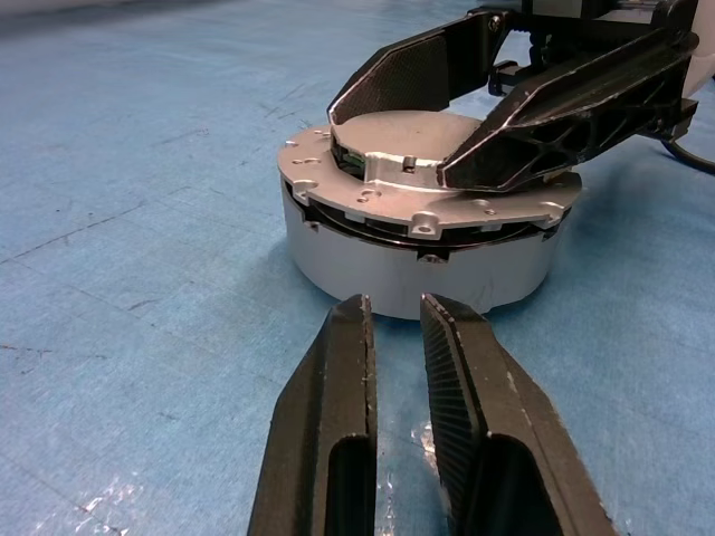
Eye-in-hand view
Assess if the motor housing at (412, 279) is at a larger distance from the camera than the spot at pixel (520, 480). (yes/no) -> yes
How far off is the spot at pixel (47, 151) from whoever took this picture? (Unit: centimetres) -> It's about 22.4 cm away.
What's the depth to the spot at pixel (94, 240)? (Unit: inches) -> 6.5 in or so.
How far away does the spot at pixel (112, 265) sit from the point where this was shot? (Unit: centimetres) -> I'd estimate 15.5 cm.
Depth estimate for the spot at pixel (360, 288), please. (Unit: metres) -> The camera is 0.129 m from the spot at pixel (360, 288).
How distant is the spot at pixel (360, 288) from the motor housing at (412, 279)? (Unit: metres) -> It comes to 0.016 m.
